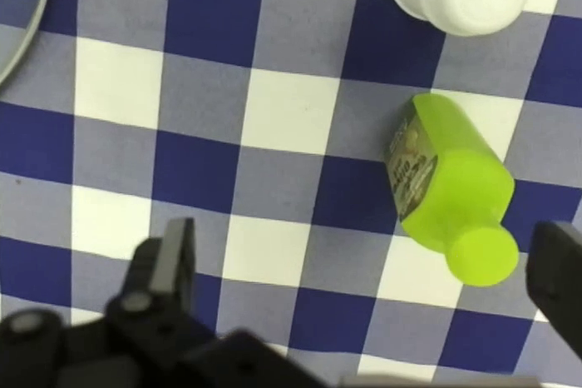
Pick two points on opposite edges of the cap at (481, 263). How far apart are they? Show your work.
True span ≈ 2.1 cm
Opposite edges: (480, 225), (482, 287)
Apparent span = sqrt((482 - 480)^2 + (287 - 225)^2) = 62 px
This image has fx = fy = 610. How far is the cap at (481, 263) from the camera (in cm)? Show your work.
Depth = focal length * true span / apparent span = 610 * 2.1 / 62 = 20.7 cm
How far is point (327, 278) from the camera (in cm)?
34.7
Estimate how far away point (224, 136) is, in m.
0.32
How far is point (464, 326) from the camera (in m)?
0.35
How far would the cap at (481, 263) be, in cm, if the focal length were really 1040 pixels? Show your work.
Depth = focal length * true span / apparent span = 1040 * 2.1 / 62 = 35.2 cm
